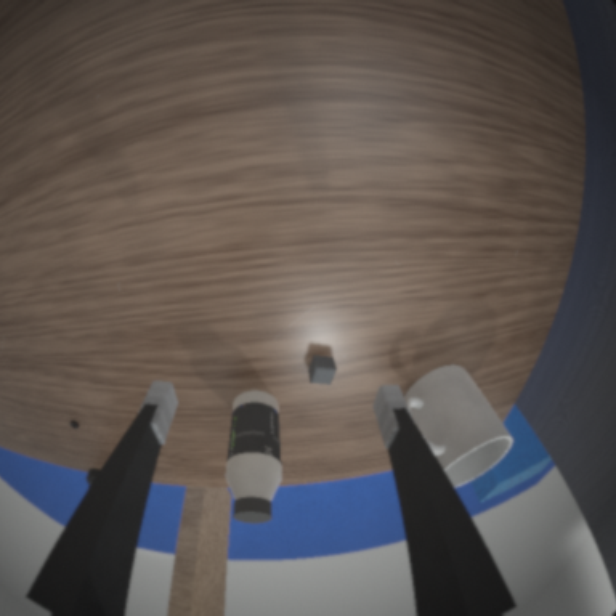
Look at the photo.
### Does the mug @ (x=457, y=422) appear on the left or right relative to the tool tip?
right

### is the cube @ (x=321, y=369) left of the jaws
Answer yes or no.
no

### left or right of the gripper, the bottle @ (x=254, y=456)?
left

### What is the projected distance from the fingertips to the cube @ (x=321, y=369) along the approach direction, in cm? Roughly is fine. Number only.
8

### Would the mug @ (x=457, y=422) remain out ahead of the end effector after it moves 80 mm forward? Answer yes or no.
no

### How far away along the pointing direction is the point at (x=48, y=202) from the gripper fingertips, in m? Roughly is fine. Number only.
0.09

